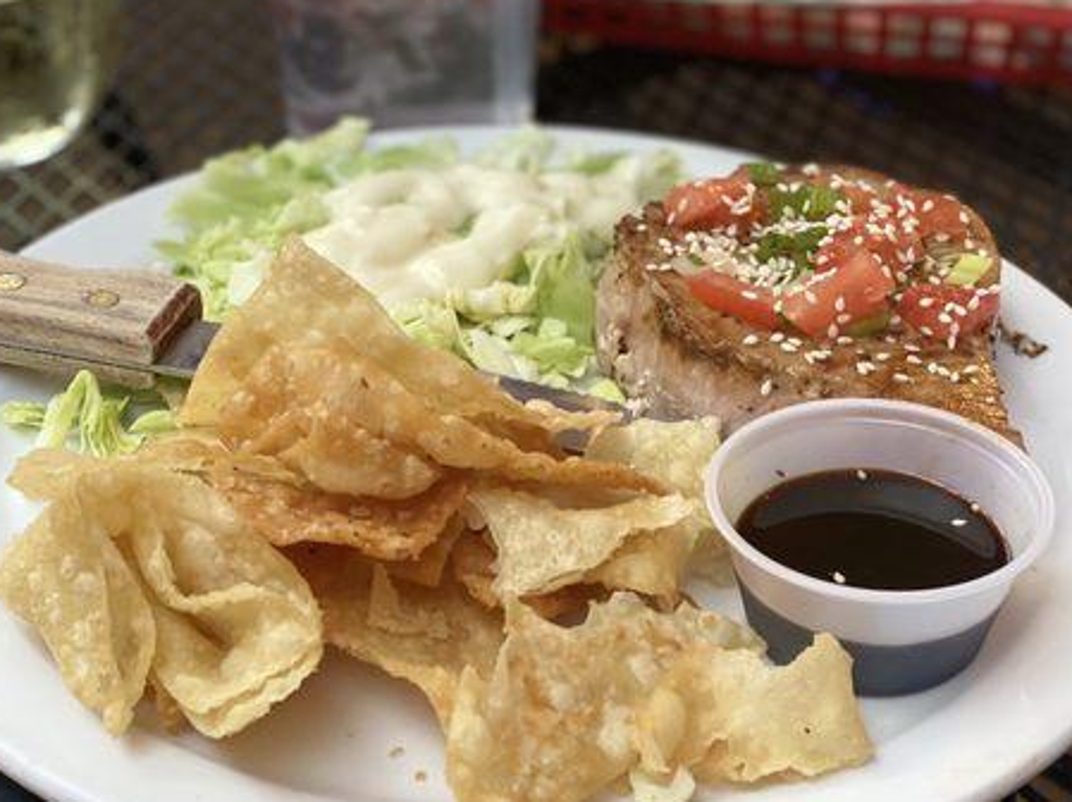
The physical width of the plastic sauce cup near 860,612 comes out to 6.2 cm.
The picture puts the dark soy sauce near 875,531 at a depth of 48.0 cm.
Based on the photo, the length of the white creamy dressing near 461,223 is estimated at 7.9 cm.
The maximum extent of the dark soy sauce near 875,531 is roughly 5.2 cm.
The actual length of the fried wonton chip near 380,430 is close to 8.8 cm.
